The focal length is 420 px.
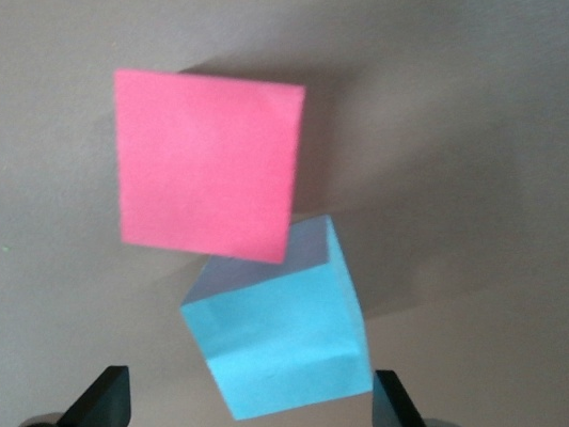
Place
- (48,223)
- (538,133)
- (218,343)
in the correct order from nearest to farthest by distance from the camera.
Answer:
(218,343) → (538,133) → (48,223)

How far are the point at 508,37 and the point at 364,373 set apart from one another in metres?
0.147

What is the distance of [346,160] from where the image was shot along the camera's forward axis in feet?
0.632

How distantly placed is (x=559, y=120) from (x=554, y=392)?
146 millimetres

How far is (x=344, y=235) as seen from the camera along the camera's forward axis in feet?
0.669

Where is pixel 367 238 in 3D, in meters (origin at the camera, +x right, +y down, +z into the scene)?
(0.041, 0.012, 0.203)

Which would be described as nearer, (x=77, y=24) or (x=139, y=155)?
(x=139, y=155)

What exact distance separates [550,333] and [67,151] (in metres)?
0.260

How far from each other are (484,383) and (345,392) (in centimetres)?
10.8

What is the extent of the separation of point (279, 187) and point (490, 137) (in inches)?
4.21

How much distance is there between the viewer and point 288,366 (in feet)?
0.526

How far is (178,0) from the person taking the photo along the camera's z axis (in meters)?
0.178

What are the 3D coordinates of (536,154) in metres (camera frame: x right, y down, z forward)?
(0.111, -0.026, 0.185)

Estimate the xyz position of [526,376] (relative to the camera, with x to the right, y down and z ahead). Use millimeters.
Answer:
(131, 88, 219)

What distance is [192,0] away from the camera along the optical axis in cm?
17.7

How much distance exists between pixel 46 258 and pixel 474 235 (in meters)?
0.222

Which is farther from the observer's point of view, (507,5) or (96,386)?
(507,5)

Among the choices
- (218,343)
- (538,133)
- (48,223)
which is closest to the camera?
(218,343)

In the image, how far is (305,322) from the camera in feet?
0.505

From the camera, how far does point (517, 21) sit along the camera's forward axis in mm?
171

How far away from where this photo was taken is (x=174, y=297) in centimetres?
22.2

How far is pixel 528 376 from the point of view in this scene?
21.9cm

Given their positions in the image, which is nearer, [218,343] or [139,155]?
[139,155]
